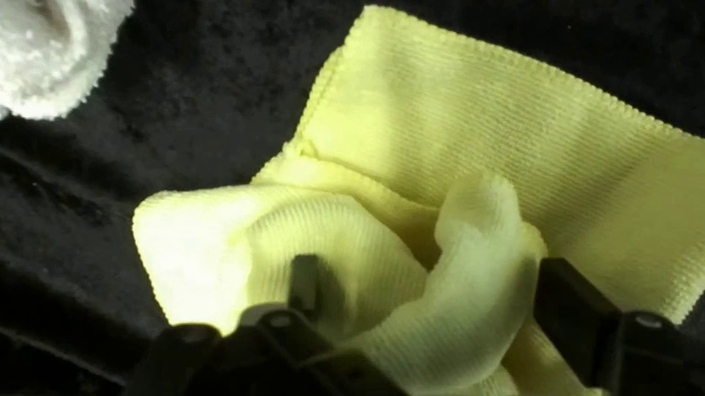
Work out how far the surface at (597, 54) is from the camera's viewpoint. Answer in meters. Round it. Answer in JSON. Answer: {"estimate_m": 0.17}
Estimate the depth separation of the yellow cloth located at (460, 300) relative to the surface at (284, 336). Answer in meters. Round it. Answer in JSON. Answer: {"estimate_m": 0.03}
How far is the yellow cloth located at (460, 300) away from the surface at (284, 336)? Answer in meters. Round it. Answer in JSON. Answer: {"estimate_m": 0.06}
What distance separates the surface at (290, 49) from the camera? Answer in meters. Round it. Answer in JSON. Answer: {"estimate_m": 0.18}
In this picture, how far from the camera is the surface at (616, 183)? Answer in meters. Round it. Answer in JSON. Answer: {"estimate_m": 0.17}
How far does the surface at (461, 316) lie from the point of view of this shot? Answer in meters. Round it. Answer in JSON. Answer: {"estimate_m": 0.15}
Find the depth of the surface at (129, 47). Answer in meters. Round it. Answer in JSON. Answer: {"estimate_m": 0.18}
